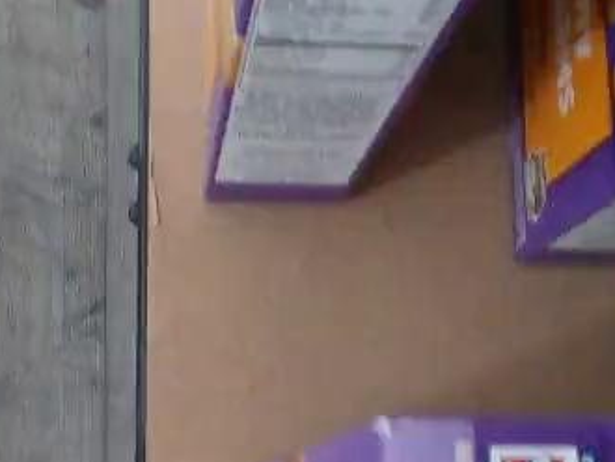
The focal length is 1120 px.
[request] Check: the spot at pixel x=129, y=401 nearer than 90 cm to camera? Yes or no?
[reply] yes
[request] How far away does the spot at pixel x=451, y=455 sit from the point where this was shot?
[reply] About 15.6 cm.
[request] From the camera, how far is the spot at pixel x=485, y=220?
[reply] The depth is 38.0 cm.
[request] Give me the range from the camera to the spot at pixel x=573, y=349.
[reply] It's 37.3 cm away.
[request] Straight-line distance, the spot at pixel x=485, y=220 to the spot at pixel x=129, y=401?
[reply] I'd say 14.8 cm.
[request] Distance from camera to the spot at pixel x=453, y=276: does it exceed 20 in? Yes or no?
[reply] no
